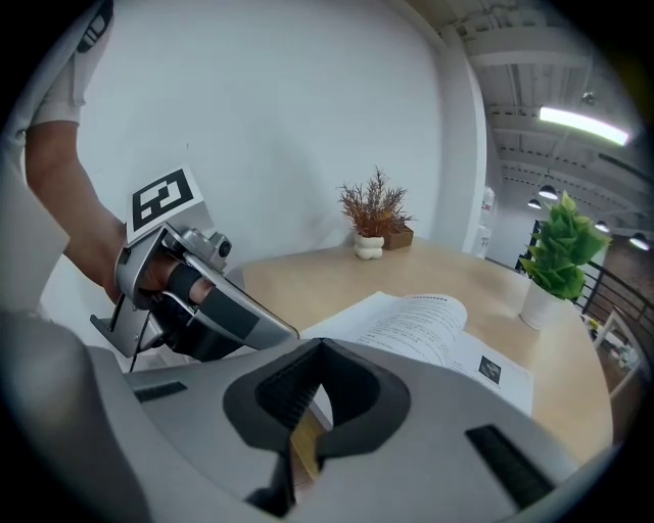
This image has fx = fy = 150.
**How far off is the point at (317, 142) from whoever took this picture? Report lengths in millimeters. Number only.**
478

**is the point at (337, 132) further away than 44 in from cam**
no

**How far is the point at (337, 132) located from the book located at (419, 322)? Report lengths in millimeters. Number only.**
674

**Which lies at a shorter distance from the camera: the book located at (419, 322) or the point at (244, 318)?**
point at (244, 318)

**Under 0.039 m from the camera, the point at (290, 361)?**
no

